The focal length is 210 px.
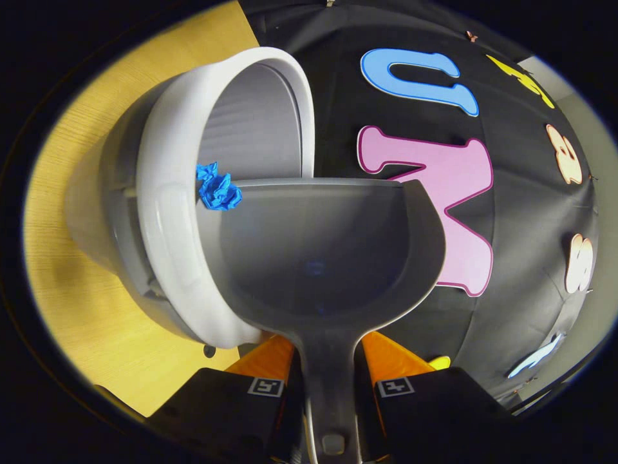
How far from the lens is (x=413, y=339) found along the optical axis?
1.053 ft

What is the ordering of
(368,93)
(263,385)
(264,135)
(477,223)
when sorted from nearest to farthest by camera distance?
(263,385)
(264,135)
(477,223)
(368,93)

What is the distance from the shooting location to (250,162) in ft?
0.668

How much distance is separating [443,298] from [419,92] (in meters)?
0.518

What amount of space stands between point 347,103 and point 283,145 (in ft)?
1.075

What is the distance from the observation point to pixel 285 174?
208mm

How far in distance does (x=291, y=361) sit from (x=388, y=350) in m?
0.054

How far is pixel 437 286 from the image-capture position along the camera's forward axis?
315mm

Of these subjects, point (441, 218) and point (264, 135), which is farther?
point (441, 218)

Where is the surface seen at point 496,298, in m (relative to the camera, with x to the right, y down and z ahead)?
(0.384, 0.156, 0.269)

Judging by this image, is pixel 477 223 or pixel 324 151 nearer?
pixel 477 223

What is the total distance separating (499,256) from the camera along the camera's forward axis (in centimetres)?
27.3

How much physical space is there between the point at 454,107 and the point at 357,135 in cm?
26.4

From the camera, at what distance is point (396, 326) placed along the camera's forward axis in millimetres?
333

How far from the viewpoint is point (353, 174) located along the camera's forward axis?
0.372 meters

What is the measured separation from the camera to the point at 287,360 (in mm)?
89

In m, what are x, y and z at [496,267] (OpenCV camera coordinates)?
(0.367, 0.078, 0.275)
